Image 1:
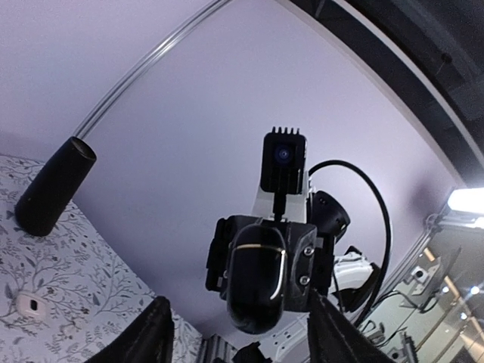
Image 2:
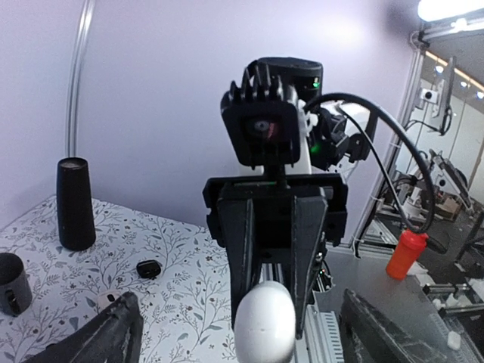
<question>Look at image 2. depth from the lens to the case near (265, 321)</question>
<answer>approx. 84 millimeters</answer>
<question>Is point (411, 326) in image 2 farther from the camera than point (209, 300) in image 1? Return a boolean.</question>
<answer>false</answer>
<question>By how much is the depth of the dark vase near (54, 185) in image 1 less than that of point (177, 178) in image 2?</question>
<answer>384 millimeters</answer>
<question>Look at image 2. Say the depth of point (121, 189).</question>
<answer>approx. 805 millimeters</answer>
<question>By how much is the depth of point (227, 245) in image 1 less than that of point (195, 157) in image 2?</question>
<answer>550 millimeters</answer>
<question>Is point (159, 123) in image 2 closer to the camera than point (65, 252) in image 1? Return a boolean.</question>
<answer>false</answer>
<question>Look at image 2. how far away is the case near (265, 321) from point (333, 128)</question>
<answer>approx. 233 millimeters</answer>
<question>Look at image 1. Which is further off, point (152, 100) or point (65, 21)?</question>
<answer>point (152, 100)</answer>
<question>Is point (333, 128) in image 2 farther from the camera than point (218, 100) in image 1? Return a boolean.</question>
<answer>false</answer>
